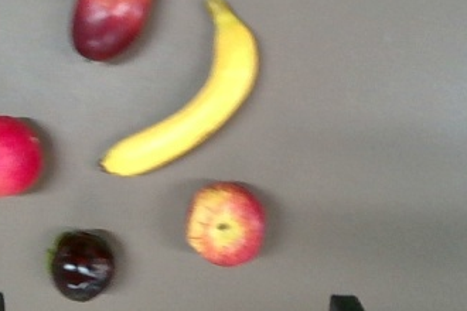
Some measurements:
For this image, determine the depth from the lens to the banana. Somewhere near 48.7 cm.
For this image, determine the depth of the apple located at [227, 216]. Somewhere near 46.3 cm.
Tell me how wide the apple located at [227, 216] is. 6.6 cm wide.
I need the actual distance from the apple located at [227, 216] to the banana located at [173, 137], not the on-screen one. The distance is about 8.4 cm.
